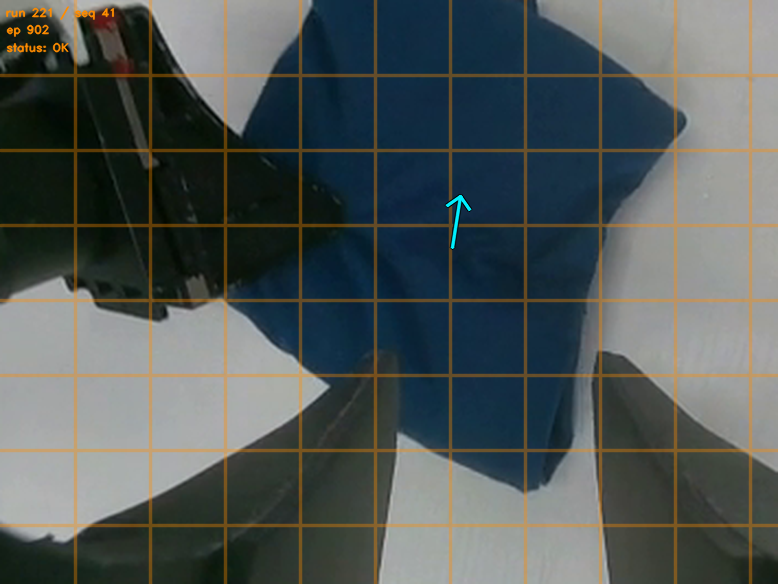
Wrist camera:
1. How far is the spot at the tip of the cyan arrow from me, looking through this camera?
It's 34.4 centimeters away.
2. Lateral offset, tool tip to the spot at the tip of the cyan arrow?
Roughly 1.1 centimeters to the left.
